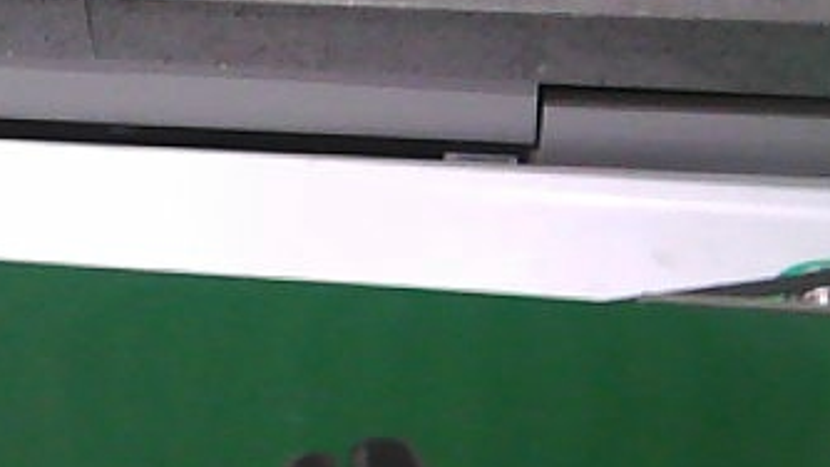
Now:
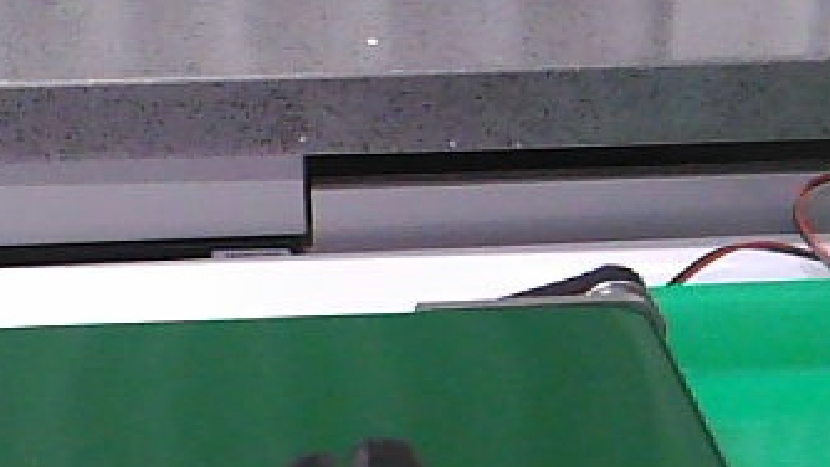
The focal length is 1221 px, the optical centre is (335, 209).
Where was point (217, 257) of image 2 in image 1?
[448, 159]
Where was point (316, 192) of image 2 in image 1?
[548, 108]
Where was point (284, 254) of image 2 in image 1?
[511, 162]
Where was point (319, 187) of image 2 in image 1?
[551, 104]
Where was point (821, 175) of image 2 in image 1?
out of view
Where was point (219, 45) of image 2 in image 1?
out of view
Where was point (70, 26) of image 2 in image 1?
out of view
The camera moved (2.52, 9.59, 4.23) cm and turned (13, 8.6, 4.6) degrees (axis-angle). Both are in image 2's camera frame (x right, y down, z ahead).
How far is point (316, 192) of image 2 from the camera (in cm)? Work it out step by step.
Same point in image 1: (548, 108)
Lens distortion: small
Corrected for the turn = (548, 108) rotated by (-13, -8.6, -4.6) degrees = (365, 377)
Shift in y = 377 − 192 = 185 px
Pixels from centre = 377 − 209 = 168 px
Depth = (focal length × move down − pixels from centre × move ahead) / shift = (1221 × 9.59 − 168 × 4.23) / 185 = (11709.39 − 710.64) / 185 = 10998.75 / 185 = 59.5 cm
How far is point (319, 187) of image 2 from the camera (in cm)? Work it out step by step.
Same point in image 1: (551, 104)
Lens distortion: small
Corrected for the turn = (551, 104) rotated by (-13, -8.6, -4.6) degrees = (368, 373)
Shift in y = 373 − 187 = 186 px
Pixels from centre = 373 − 209 = 164 px
Depth = (focal length × move down − pixels from centre × move ahead) / shift = (1221 × 9.59 − 164 × 4.23) / 186 = (11709.39 − 693.72) / 186 = 11015.67 / 186 = 59.2 cm
